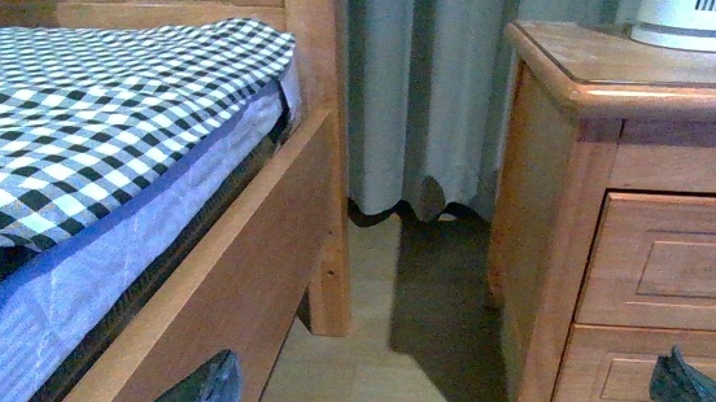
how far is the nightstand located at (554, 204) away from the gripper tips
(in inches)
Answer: 16.0
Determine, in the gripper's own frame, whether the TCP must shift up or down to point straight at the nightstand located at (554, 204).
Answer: down
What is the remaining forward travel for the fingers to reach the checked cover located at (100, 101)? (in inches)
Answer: 10.9
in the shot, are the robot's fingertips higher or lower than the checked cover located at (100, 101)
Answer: lower
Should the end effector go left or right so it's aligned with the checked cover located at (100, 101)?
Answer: left
